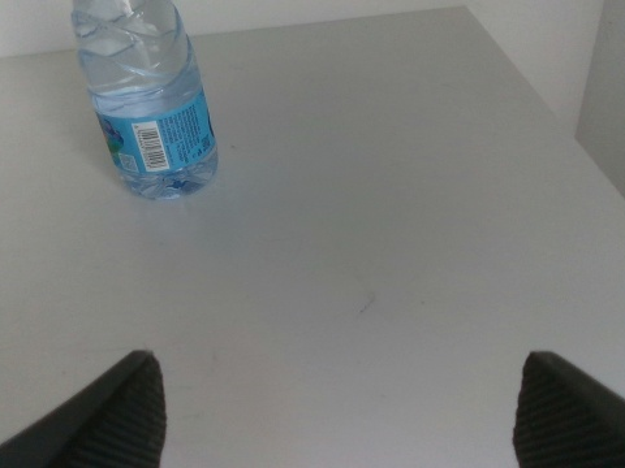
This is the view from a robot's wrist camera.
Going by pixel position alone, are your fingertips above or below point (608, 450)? Above.
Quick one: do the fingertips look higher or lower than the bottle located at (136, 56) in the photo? Lower.
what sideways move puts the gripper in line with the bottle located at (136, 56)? Left by 10.4 centimeters.
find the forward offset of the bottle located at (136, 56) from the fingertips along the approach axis ~23.9 centimeters.
